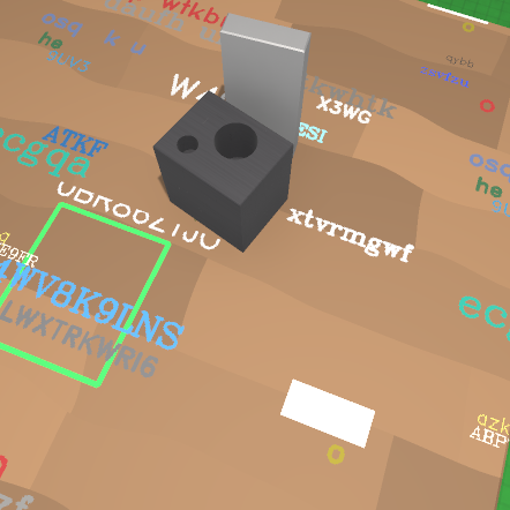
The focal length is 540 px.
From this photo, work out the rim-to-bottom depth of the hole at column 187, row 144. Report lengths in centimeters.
1.4

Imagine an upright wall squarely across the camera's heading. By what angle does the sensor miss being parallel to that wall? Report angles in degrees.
68

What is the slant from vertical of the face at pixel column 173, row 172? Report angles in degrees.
0

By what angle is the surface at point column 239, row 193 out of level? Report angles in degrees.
1

